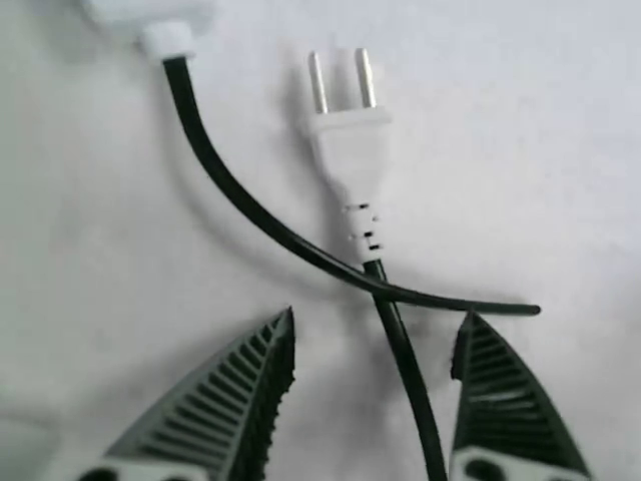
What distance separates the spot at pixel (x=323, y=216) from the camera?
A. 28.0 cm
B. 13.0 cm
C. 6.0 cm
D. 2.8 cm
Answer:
B
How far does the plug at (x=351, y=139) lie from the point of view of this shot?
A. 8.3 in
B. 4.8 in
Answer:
B
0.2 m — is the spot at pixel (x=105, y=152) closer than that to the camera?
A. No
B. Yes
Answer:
B
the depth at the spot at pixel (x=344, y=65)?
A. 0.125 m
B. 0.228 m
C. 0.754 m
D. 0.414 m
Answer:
A
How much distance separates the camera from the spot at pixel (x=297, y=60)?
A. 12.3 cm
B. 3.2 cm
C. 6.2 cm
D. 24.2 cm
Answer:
A
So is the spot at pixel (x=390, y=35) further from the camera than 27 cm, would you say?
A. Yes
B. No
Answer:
B
